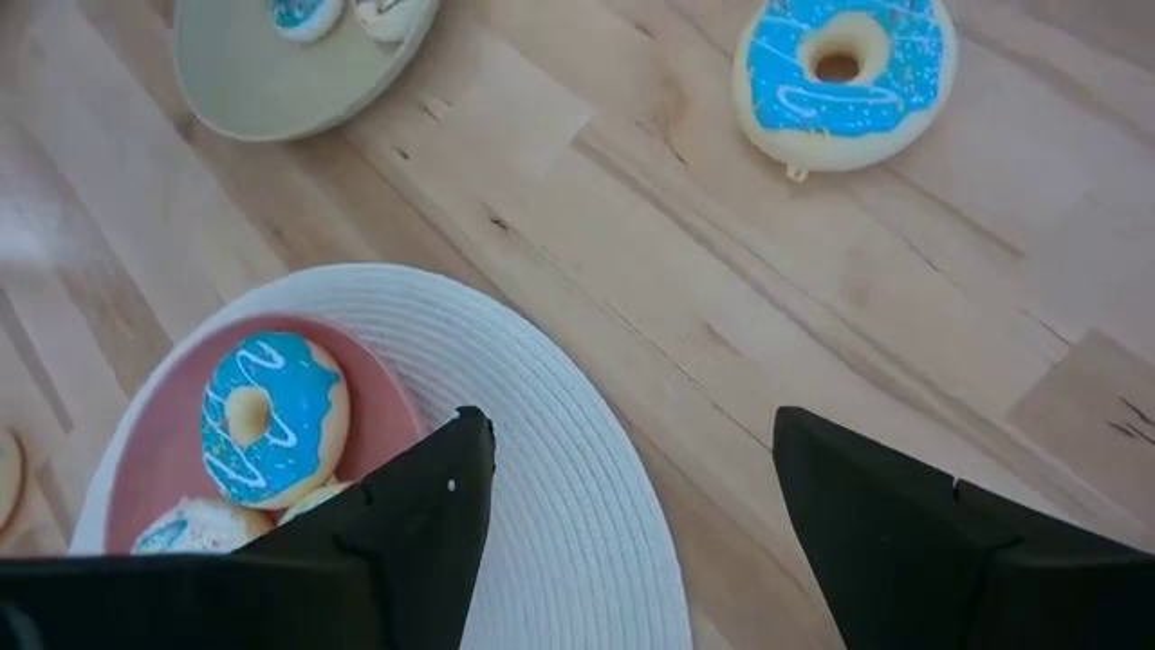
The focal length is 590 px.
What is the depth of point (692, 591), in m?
0.23
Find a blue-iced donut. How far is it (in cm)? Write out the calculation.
Location: (275, 407)
Opposite edges: (274, 333), (274, 508)
Span in pixels = 508 - 333 = 175 px
True span: about 8.1 cm
Distance from the camera = focal length * true span / span in pixels = 590 * 8.1 / 175 = 27.3 cm
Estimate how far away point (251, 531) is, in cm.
27.2
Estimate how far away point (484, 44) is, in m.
0.32
